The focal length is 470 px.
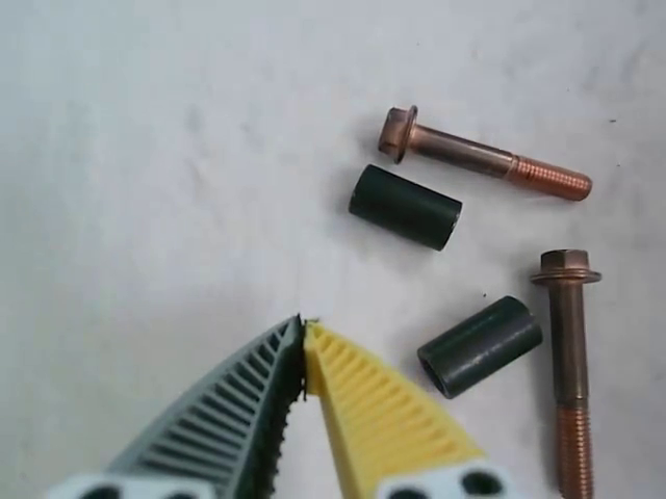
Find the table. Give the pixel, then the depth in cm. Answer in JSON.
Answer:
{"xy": [157, 156], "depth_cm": 17.8}

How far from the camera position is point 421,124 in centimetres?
17.7

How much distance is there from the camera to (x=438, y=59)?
0.185 meters

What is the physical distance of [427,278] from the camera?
0.527 feet

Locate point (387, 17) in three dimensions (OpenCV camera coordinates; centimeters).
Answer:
(2.2, -9.6, 19.2)

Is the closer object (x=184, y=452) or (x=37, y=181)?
(x=184, y=452)

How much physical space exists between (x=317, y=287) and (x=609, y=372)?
0.319ft

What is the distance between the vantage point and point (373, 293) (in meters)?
0.160

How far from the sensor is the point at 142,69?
7.59 inches

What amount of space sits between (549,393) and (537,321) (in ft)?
0.074

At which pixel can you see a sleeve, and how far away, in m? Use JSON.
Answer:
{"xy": [406, 208], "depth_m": 0.153}

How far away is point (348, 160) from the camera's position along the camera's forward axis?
17.4cm

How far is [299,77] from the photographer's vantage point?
185 millimetres

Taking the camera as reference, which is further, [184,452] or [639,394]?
[639,394]

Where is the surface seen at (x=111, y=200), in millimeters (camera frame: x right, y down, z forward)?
(-82, -20, 174)

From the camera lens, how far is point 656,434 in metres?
0.144

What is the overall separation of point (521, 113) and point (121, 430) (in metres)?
0.178

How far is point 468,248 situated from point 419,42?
87 millimetres
